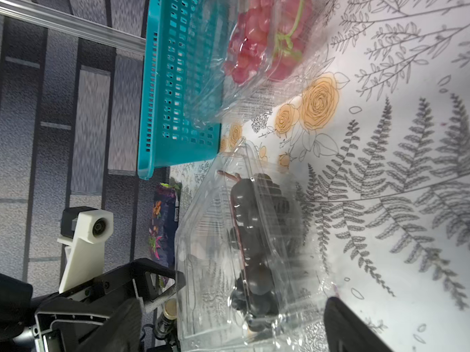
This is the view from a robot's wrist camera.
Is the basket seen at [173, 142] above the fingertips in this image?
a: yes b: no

a

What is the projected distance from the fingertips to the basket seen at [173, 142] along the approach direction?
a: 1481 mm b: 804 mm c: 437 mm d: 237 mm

d

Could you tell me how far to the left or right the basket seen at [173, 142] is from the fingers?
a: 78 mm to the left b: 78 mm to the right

a

